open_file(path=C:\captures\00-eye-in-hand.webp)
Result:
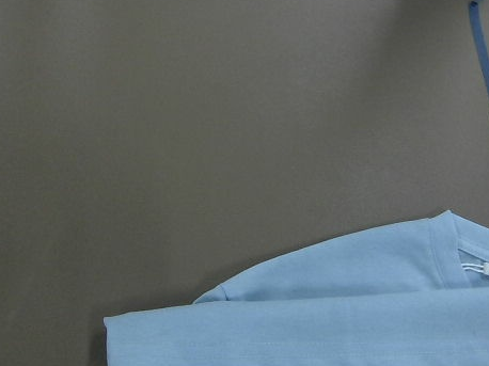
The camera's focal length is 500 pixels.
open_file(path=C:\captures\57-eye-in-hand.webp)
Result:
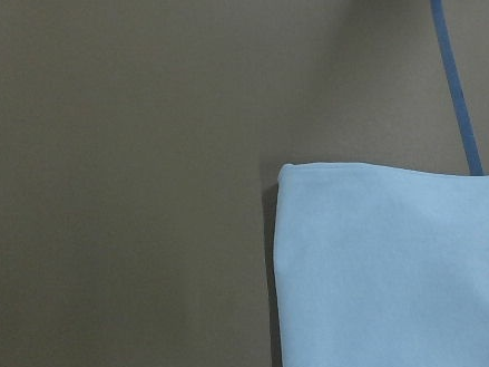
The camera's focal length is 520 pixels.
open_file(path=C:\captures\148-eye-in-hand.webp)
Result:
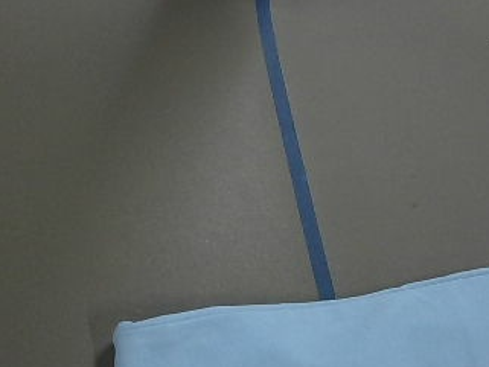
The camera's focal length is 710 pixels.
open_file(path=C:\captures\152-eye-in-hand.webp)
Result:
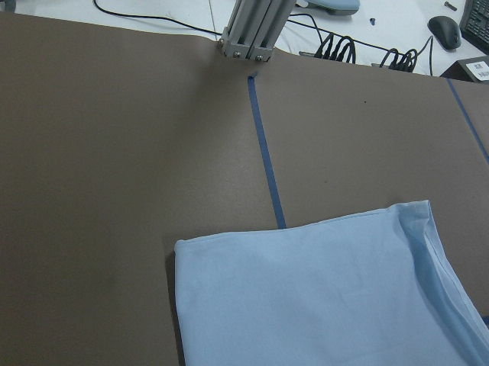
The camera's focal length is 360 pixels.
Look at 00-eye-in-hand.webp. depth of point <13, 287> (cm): 27.5
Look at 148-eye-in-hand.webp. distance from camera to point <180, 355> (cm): 33.5
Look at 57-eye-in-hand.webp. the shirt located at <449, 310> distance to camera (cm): 30.5
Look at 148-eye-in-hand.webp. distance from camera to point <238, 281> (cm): 37.1
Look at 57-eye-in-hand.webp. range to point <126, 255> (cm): 28.9
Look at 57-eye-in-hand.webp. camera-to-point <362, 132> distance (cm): 35.0
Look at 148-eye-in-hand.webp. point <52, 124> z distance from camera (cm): 37.9
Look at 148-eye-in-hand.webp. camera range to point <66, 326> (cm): 32.8
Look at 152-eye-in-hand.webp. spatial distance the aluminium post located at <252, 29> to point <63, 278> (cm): 35.1
